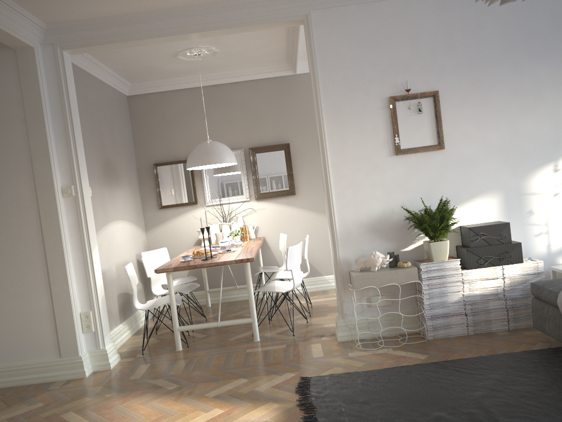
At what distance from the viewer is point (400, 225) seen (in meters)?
4.07

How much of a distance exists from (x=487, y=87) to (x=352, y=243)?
1649mm

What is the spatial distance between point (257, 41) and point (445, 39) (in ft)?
6.19

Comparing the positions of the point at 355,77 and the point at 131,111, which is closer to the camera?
the point at 355,77

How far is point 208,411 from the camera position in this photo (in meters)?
3.03

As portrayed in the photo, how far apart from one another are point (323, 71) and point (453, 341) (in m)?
2.31

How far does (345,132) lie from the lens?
13.3 feet

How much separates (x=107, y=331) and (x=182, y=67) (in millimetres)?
2999

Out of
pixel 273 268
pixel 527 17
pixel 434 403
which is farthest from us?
pixel 273 268

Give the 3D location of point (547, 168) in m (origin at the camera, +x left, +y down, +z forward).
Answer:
(-2.14, -0.34, 4.04)

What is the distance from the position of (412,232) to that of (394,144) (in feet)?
2.39

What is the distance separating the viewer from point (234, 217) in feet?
20.4

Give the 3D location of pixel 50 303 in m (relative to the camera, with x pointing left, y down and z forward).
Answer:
(1.84, 0.73, 3.99)

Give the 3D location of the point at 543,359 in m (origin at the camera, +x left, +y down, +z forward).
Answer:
(-1.67, 0.94, 3.17)

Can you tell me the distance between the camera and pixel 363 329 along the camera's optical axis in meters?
4.07

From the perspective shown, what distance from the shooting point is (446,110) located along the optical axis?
403 cm

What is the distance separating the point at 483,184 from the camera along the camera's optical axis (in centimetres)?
404

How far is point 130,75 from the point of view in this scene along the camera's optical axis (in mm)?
5678

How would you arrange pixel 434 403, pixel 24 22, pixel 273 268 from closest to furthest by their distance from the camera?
pixel 434 403 → pixel 24 22 → pixel 273 268

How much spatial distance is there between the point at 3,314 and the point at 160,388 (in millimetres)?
1517

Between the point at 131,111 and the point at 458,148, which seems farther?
the point at 131,111

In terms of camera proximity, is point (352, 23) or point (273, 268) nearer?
point (352, 23)

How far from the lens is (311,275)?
20.4ft
